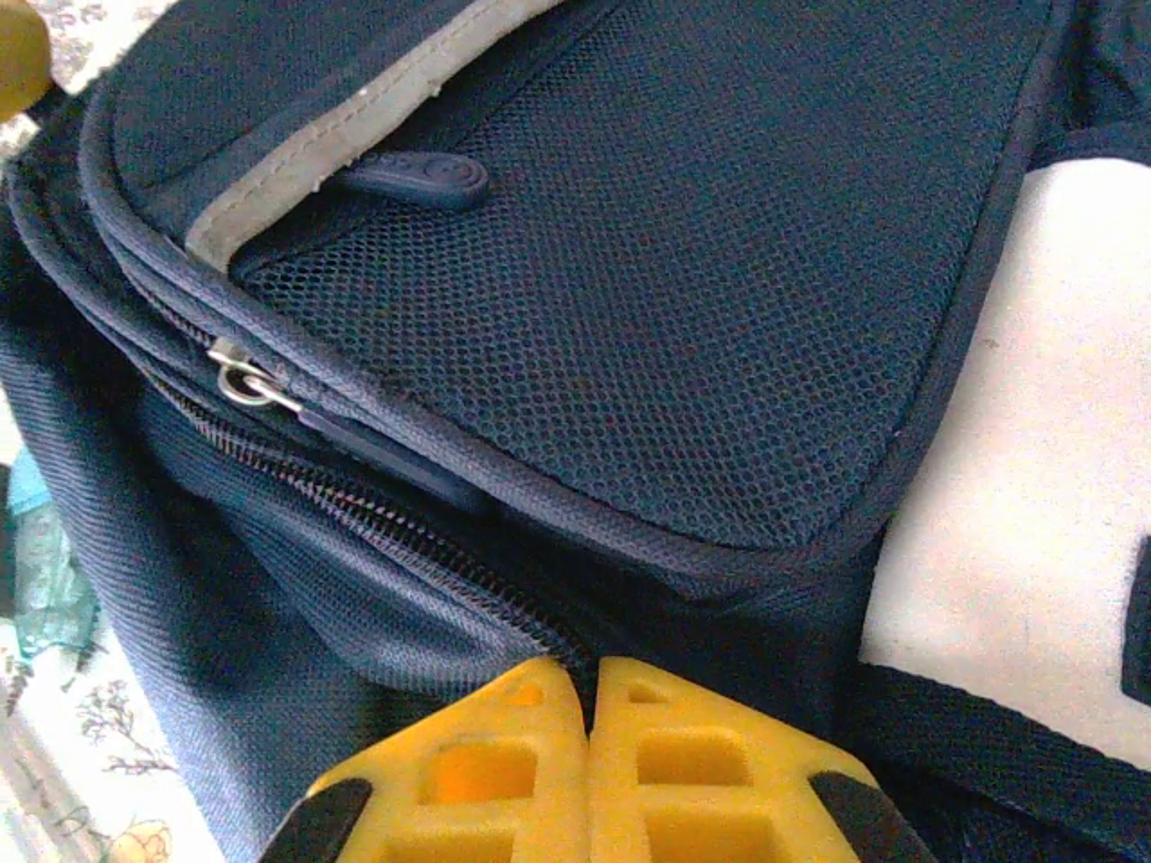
(1) What does the zip slider at pixel (445,180) measure lengthwise?
A. 1.0 centimeters B. 2.1 centimeters
Solution: B
(2) Estimate the real-world distance between the zip slider at pixel (445,180) and the smooth pale grey trim strip at pixel (362,121).
Solution: 1.8 centimeters.
